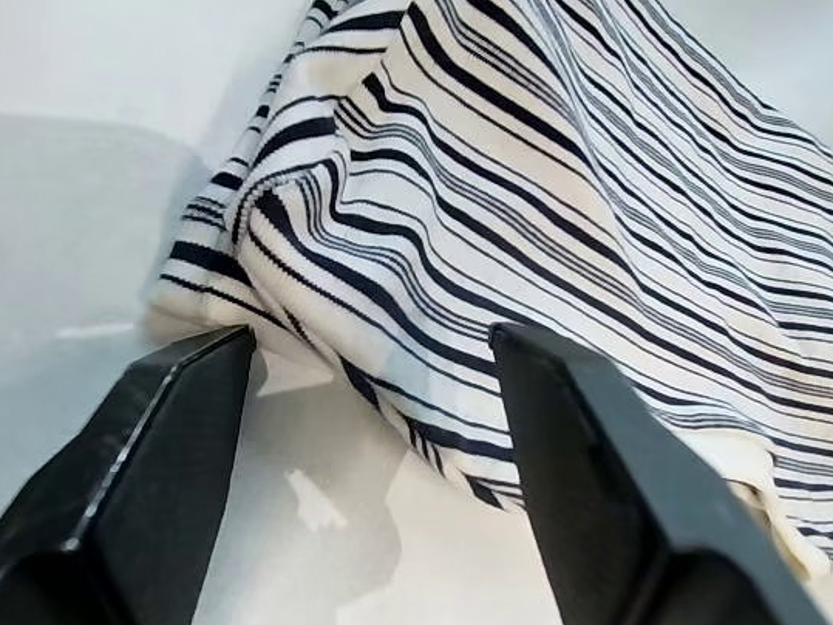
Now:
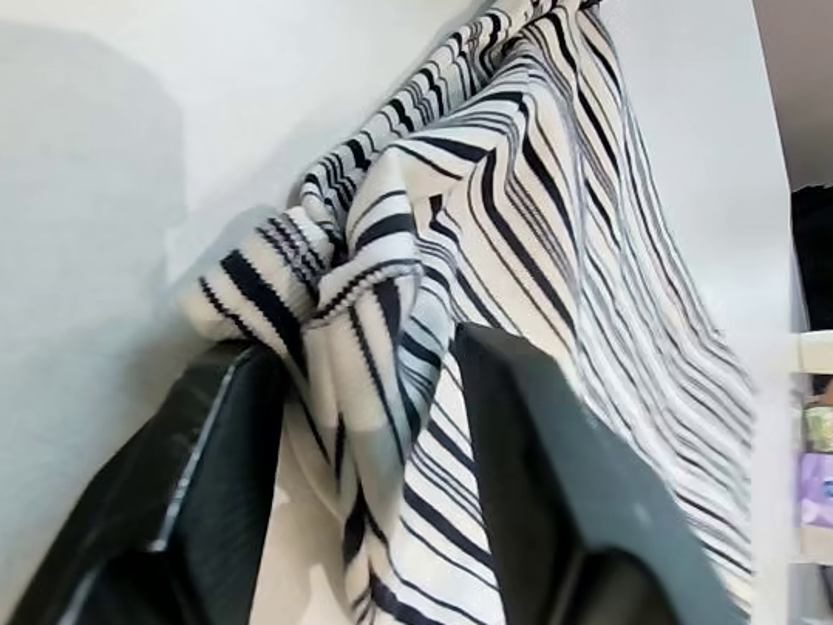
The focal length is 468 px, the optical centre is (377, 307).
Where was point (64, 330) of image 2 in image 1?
[67, 339]
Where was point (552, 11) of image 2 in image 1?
out of view
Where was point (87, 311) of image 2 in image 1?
[79, 318]
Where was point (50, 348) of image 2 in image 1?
[63, 356]
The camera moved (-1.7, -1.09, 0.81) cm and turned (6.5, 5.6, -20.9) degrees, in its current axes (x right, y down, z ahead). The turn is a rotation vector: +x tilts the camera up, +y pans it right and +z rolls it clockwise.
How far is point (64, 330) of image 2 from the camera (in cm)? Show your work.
Same point in image 1: (67, 339)
Lens distortion: small
With the camera's turn undone = (67, 339) rotated by (-6.5, -5.6, 20.9) degrees = (-3, 265)
Parallax in x = -3 - 64 = -67 px
Pixels from centre = -3 - 377 = -380 px
Depth = (focal length × move right - pixels from centre × move ahead) / parallax = (468 × (-1.7) - (-380) × 0.81) / (-67) = (-795.6 - (-307.8)) / (-67) = -487.8 / (-67) = 7.3 cm
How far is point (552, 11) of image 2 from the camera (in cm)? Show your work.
Same point in image 1: out of view, so can't triangulate
Depth by eye ≈ 17.3 cm
